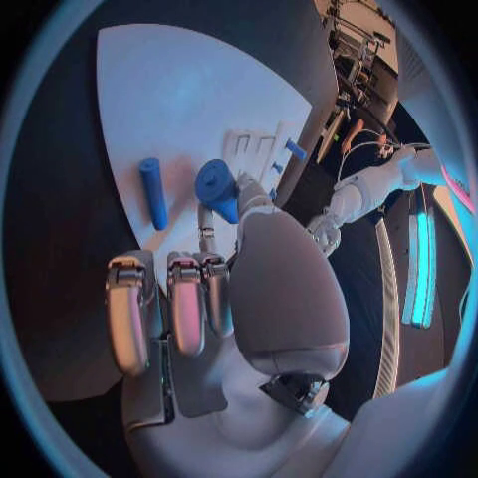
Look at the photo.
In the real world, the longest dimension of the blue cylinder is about 51 mm.
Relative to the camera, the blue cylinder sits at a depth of 85 mm.
